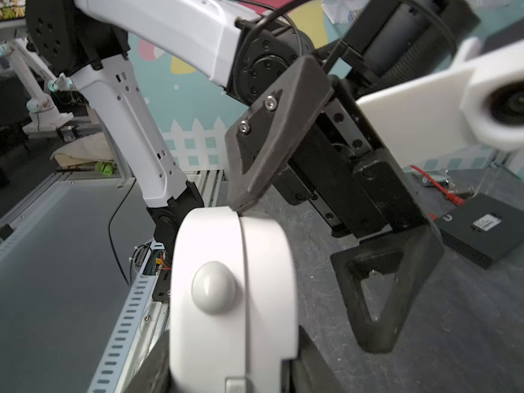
To grasp the round button, the gripper must open about 13 mm.
